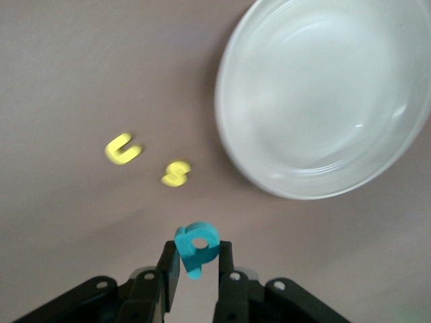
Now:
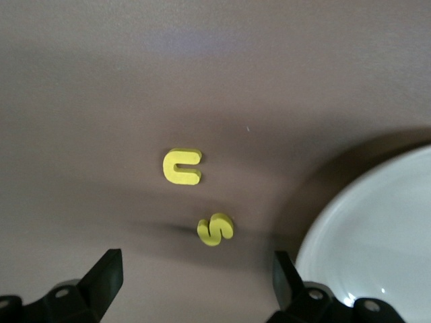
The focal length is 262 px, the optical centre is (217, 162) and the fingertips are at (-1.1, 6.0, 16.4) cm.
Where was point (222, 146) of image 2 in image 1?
[137, 118]
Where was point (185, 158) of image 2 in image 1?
[119, 142]
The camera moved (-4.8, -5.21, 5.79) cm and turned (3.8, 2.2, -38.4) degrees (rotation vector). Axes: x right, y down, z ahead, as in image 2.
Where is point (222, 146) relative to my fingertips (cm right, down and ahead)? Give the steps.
Same point in image 1: (137, 118)
Lens distortion: small
Without the rotation = (137, 118) rotated by (-3.8, -2.2, 38.4) degrees = (167, 91)
Parallax in x = 167 − 222 = -55 px
Pixels from centre = 167 − 217 = -50 px
Depth = (focal length × move right − pixels from centre × move ahead) ÷ parallax = (262 × (-4.8) − (-50) × 5.79) ÷ (-55) = (-1257.6 − (-289.5)) ÷ (-55) = -968.1 ÷ (-55) = 17.6 cm
Right of the camera = (x − centre x) × depth ÷ focal length = (222 − 217) × 17.6 ÷ 262 = 0.3 cm
Down from the camera = (y − centre y) × depth ÷ focal length = (146 − 162) × 17.6 ÷ 262 = -1.1 cm
Offset = (right, down, depth) − fingertips = (0.3, -1.1, 17.6) − (-1.1, 6.0, 16.4) = (1.4, -7.1, 1.2) cm
Between the fingers? no
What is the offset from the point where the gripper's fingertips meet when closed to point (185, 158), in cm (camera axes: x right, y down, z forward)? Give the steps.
Same point in image 1: (119, 142)
Lens distortion: small
Without the rotation = (119, 142) rotated by (-3.8, -2.2, 38.4) degrees = (138, 98)
Parallax in y = 98 − 158 = -60 px
Pixels from centre = 98 − 162 = -64 px
Depth = (focal length × move down − pixels from centre × move ahead) ÷ parallax = (262 × (-5.21) − (-64) × 5.79) ÷ (-60) = (-1365.02 − (-370.56)) ÷ (-60) = -994.46 ÷ (-60) = 16.6 cm
Right of the camera = (x − centre x) × depth ÷ focal length = (185 − 217) × 16.6 ÷ 262 = -2.0 cm
Down from the camera = (y − centre y) × depth ÷ focal length = (158 − 162) × 16.6 ÷ 262 = -0.3 cm
Offset = (right, down, depth) − fingertips = (-2.0, -0.3, 16.6) − (-1.1, 6.0, 16.4) = (-0.9, -6.3, 0.2) cm
Between the fingers? no
